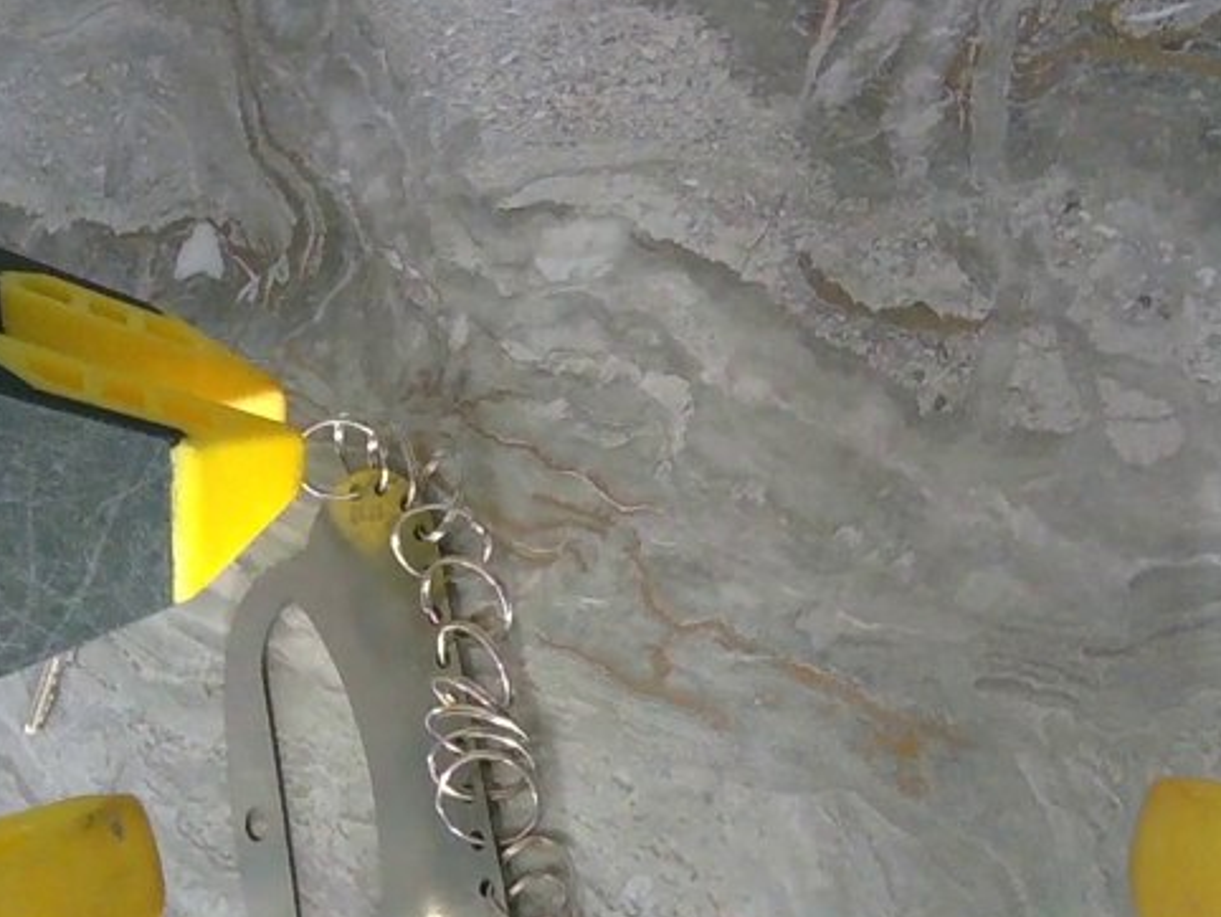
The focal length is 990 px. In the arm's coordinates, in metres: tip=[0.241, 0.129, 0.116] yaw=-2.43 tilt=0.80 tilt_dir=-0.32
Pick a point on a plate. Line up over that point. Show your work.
Plate: at (368, 867)
Going straight down, the gripper lands at: (904, 760)
Gap right in the picture ≈ -0.129 m
Gap up in the picture ≈ -0.027 m
Picture right, in the arm's axes = (cos(yaw), sin(yaw)) = (cos(-2.43), sin(-2.43)) = (-0.757, -0.653)
Picture up, in the arm's axes = (-sin(yaw), cos(yaw)) = (0.653, -0.757)
Move = gap right * picture right + gap up * picture up = -0.129 * (-0.757, -0.653) + (-0.027) * (0.653, -0.757) = (0.080, 0.105) m
New position = tip + move = (0.241, 0.129) + (0.080, 0.105) = (0.321, 0.234) m
Length of the move = sqrt(0.080^2 + 0.105^2) = 0.132 m
Lined up before the move (within 0.02 m)? 0.132 >= 0.02, so no
